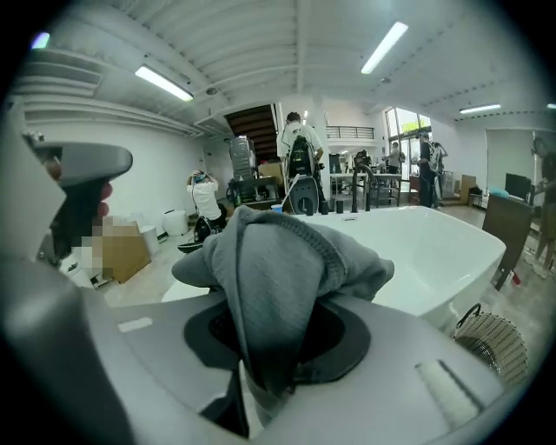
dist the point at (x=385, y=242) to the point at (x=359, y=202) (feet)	8.2
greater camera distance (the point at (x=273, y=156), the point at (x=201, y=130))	point at (x=273, y=156)
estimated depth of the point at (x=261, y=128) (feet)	10.8
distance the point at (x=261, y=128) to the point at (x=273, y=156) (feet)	3.8
